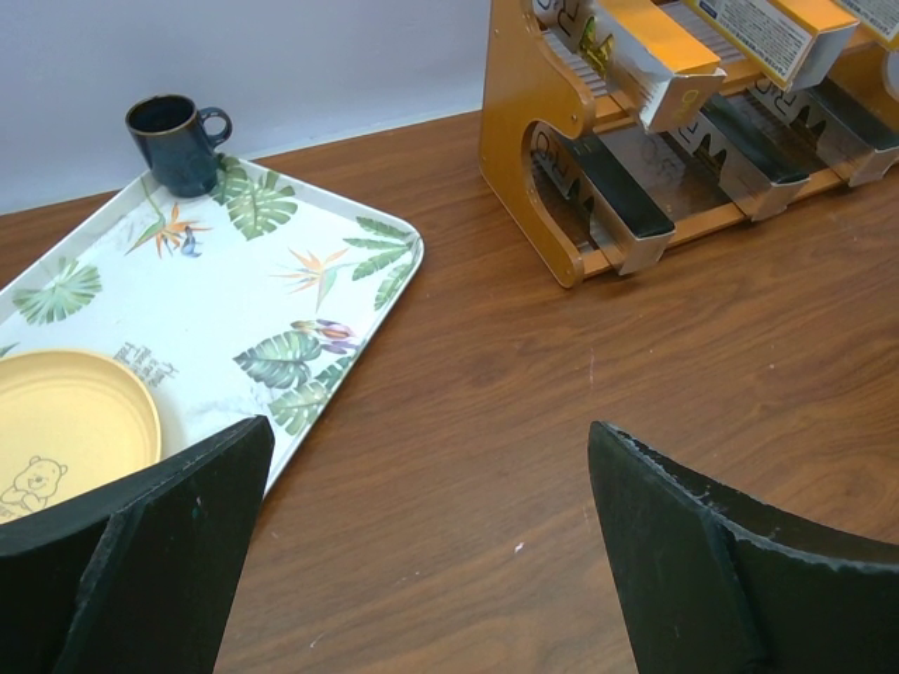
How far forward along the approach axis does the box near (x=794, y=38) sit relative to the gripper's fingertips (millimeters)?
352
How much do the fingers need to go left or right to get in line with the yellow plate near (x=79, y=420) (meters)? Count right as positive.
-0.28
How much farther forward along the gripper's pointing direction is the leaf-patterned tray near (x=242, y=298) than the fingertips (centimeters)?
27
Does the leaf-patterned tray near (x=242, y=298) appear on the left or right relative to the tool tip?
left
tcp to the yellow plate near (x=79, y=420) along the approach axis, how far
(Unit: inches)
6
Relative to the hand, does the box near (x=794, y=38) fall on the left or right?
right
